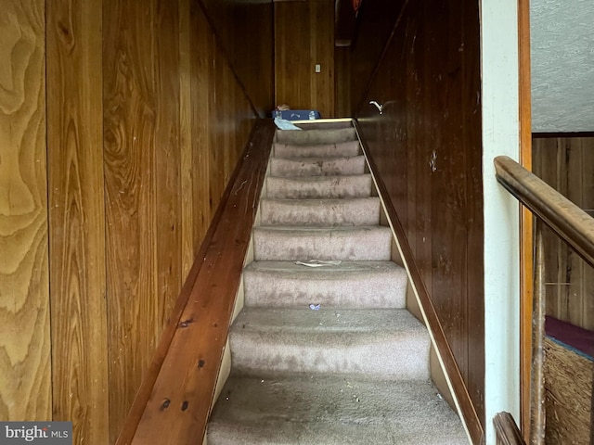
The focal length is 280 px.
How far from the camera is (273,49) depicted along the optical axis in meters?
4.18

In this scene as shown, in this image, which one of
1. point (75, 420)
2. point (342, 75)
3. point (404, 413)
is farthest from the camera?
point (342, 75)

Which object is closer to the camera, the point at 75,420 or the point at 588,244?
the point at 588,244

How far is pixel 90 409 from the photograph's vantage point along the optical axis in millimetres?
641

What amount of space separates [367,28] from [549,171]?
1.98 meters

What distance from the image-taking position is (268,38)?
12.3ft

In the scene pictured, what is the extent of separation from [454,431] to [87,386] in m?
0.99

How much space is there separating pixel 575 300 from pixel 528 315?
254cm

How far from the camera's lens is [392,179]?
159cm

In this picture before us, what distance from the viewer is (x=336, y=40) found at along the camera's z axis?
3711 millimetres

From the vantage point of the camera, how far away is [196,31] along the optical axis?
123 cm

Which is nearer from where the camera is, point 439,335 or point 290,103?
point 439,335

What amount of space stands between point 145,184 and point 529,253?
3.57ft

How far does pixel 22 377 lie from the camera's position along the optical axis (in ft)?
1.63

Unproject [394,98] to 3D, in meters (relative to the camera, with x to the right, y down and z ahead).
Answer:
(0.52, -0.66, 1.50)

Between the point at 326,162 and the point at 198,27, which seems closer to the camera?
the point at 198,27

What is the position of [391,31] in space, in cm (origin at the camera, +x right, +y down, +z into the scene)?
(51, -104, 153)

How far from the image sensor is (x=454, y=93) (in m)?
0.89

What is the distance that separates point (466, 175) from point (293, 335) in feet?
2.70

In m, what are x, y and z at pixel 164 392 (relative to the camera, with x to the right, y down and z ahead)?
(-0.41, 0.53, 0.88)

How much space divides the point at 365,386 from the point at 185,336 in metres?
0.68

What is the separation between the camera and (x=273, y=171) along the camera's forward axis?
222 cm

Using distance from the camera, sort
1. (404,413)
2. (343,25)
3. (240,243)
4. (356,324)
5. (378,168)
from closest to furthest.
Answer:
(404,413)
(356,324)
(240,243)
(378,168)
(343,25)
